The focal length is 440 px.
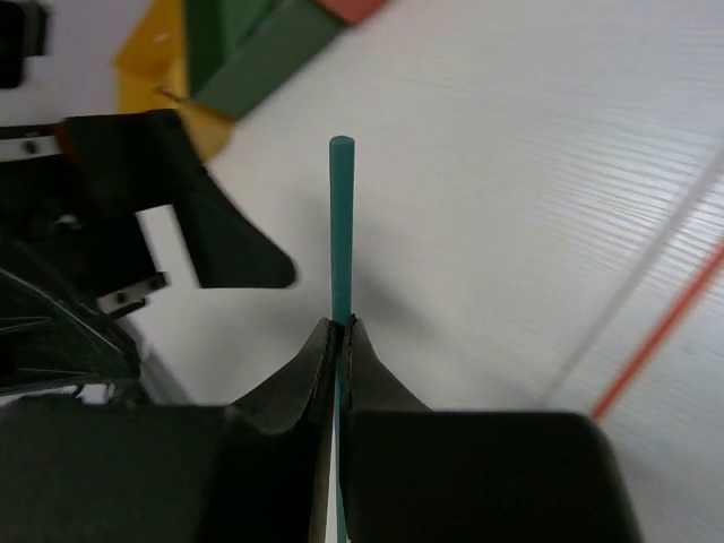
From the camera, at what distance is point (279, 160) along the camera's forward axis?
45.0 cm

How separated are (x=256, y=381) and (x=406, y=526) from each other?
43.5 cm

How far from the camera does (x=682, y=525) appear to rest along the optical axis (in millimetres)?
212

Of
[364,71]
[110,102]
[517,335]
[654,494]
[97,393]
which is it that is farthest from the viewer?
[110,102]

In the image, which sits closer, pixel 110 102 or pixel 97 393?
pixel 97 393

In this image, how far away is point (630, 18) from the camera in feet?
0.813

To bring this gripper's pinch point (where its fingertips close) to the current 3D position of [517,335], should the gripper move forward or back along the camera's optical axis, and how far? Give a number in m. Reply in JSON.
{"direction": "forward", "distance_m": 0.125}

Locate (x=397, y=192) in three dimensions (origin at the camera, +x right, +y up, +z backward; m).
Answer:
(0.028, 0.067, -0.346)

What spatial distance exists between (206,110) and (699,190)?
1.465ft

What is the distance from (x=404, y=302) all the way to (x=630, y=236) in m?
0.153

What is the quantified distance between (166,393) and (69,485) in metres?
0.594

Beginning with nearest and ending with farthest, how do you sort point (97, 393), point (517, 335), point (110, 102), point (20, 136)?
point (20, 136)
point (517, 335)
point (97, 393)
point (110, 102)

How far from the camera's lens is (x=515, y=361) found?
0.896 feet

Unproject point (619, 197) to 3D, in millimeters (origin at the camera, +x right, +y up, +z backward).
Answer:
(142, 45, -243)

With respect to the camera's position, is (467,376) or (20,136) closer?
(20,136)

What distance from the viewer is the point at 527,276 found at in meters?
0.273

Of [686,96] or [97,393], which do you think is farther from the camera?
[97,393]

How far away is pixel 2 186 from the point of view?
0.192 meters

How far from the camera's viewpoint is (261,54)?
1.353 feet

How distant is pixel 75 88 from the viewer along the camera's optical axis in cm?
64.3

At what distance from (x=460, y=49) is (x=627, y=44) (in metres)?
0.112

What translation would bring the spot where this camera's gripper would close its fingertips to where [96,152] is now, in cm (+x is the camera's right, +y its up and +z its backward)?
(-12.3, 7.8, -6.3)

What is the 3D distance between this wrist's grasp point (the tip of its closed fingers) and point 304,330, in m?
0.257

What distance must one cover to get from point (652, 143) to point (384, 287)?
0.639ft

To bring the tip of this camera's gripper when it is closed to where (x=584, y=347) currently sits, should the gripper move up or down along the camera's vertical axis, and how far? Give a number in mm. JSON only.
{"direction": "down", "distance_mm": 23}

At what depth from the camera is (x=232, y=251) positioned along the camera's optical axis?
0.745ft

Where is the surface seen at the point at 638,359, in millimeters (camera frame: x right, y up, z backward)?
(145, -42, -230)
